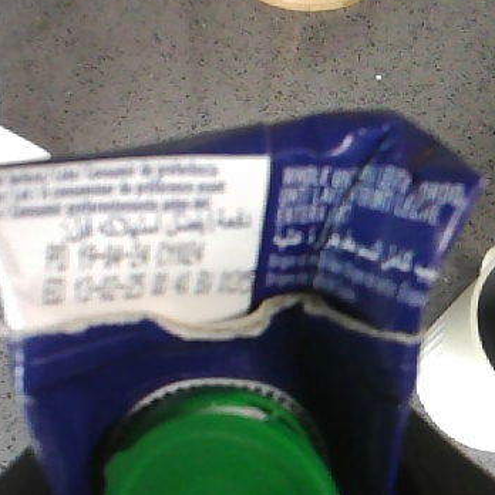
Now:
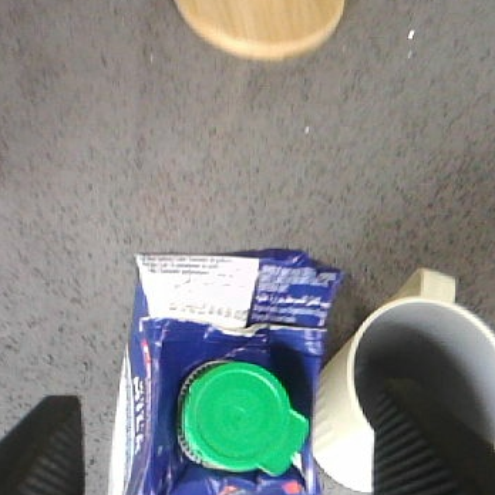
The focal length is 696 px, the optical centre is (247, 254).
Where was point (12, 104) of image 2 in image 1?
[72, 96]
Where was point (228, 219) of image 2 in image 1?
hidden
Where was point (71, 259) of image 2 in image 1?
hidden
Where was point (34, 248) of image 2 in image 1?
hidden
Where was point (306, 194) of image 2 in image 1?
hidden
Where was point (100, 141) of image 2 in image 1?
[165, 121]
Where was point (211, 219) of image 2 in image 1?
hidden
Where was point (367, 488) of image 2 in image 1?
out of view
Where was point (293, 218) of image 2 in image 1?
hidden
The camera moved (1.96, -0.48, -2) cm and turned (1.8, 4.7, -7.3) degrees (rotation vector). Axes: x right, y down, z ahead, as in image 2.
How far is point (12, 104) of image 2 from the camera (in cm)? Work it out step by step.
In image 1: (72, 96)
Lens distortion: small
Without the rotation = (72, 96) rotated by (-1.8, -4.7, 7.3) degrees = (32, 91)
Parallax in x = 32 − 12 = 20 px
Pixels from centre = 32 − 247 = -215 px
Depth = (focal length × move right − pixels from centre × move ahead) ÷ parallax = (696 × 1.96 − (-215) × (-2)) ÷ 20 = (1364.16 − 430) ÷ 20 = 934.16 ÷ 20 = 46.7 cm
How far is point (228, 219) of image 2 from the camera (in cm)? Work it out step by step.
In image 1: hidden, so can't triangulate
Depth by eye ≈ 46.2 cm
